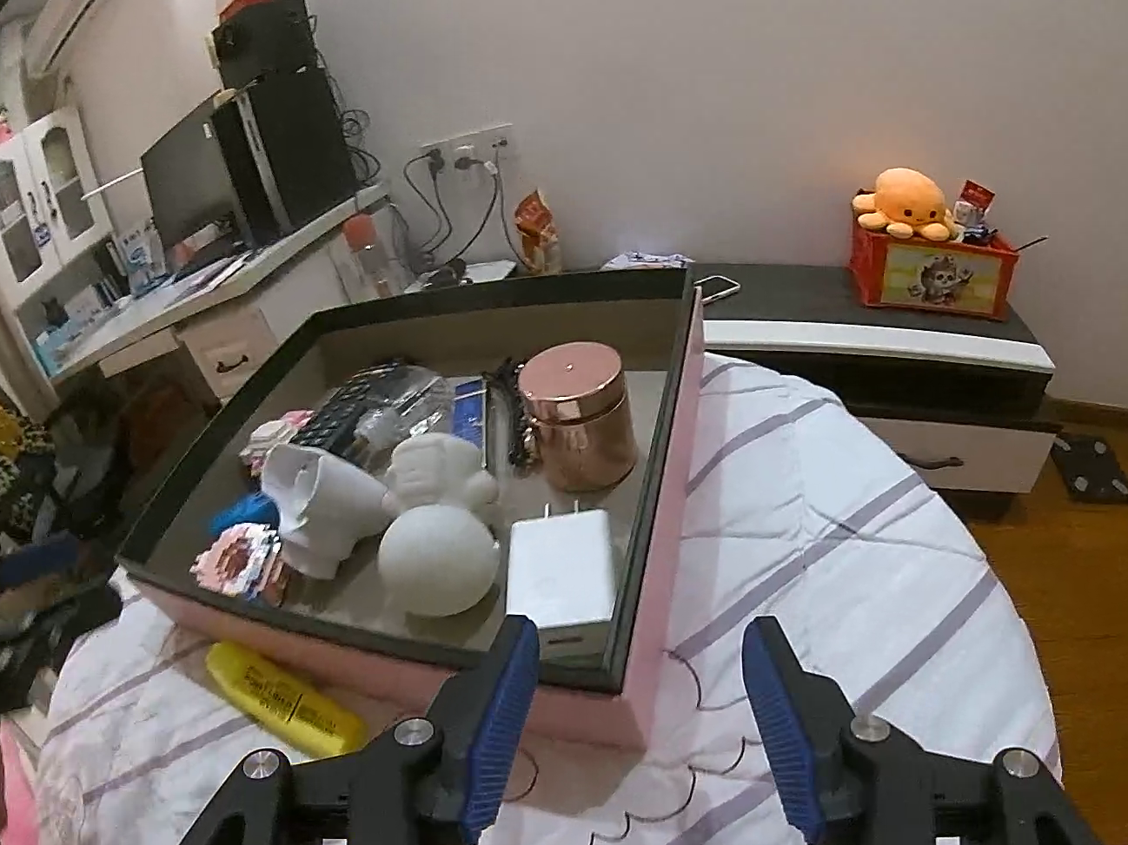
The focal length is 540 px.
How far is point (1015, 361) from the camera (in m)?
0.790
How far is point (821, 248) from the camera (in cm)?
108.3
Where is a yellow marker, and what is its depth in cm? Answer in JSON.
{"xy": [288, 696], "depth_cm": 17.4}
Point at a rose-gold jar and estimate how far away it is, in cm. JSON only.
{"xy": [579, 423], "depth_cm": 21.6}
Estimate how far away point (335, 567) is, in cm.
21.8
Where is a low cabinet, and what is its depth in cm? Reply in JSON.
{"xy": [909, 353], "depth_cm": 83.6}
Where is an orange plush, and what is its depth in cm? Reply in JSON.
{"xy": [905, 201], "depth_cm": 78.5}
